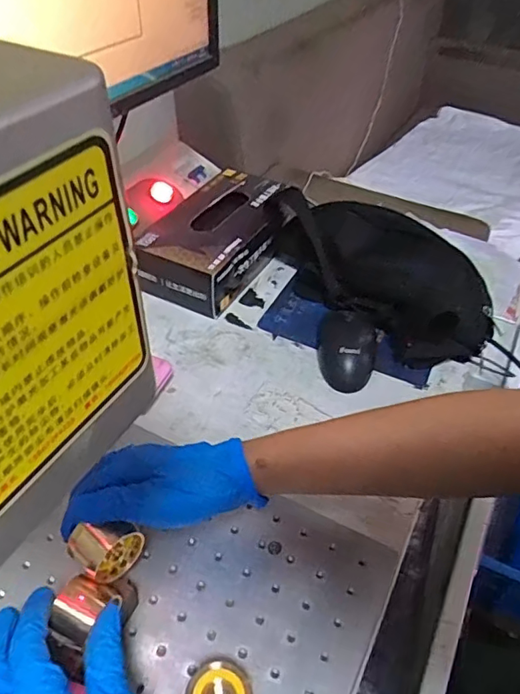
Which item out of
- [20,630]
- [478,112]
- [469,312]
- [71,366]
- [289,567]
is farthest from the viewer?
[478,112]

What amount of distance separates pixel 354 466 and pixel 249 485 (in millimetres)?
74

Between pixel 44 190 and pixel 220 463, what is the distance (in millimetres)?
275

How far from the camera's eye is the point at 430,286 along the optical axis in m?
0.594

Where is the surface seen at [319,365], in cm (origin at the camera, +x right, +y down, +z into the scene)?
(6.3, 2.0, 56.8)

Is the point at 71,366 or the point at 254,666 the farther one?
the point at 254,666

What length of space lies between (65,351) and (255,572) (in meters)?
0.336

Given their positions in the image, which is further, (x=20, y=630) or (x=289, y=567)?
(x=289, y=567)

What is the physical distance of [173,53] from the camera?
597mm

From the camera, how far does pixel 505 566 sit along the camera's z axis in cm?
62.6

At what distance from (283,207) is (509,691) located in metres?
0.519

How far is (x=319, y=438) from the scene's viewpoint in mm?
366

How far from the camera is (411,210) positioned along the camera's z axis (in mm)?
1017

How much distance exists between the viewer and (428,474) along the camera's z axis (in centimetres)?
36.5

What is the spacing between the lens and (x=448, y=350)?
1.850 ft

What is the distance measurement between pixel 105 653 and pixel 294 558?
0.522 feet

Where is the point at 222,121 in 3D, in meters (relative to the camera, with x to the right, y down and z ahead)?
(-0.085, -0.505, 1.198)

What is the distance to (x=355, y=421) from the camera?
37.4 centimetres

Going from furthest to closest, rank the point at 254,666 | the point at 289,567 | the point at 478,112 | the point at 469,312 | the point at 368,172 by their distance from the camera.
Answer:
the point at 478,112, the point at 368,172, the point at 469,312, the point at 289,567, the point at 254,666

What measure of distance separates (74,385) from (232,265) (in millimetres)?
494

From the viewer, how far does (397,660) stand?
42.3 cm

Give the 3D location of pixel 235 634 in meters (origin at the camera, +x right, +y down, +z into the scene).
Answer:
(-0.017, 0.202, 0.375)

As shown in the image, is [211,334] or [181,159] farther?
[181,159]
